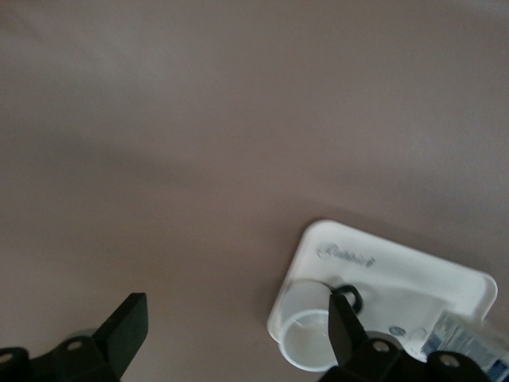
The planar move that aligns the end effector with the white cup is 8.0 cm right and 18.2 cm down.
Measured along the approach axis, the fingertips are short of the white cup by 27.1 cm.
